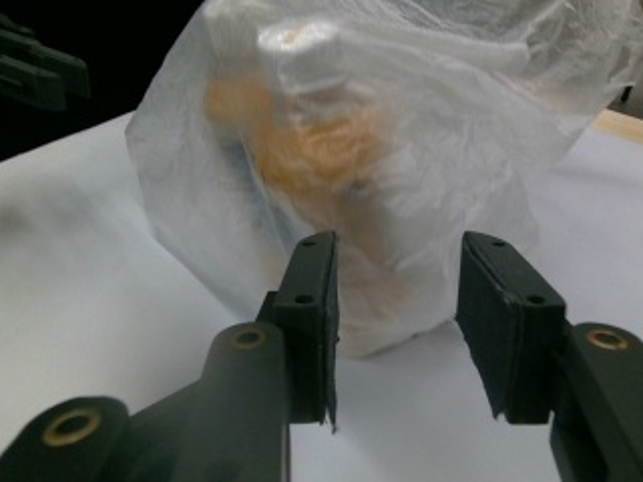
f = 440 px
Input: If I'm looking through this camera, how far away is the bag seen at (x=388, y=141) in centimetres? Tell me briefly.
Output: It's about 15.6 cm away.
Input: is the point at (x=521, y=324) nearer to camera compared to the point at (x=49, y=97)
(yes/no)
Output: yes
Input: How far away from the viewer does the point at (x=340, y=402) sit in centimetres? Tell me briefly.
Output: It's roughly 22.5 cm from the lens.
Input: From this vantage point, how far off is the point at (x=296, y=71) in centimetres? Tell me briefly.
Output: 15.1 cm from the camera.
Input: Measured from the camera, is the point at (x=366, y=242) farther than the point at (x=95, y=187)? (yes/no)
Output: no
Input: Less than 4 cm between the lens and the point at (x=559, y=354)? (yes/no)
Output: no
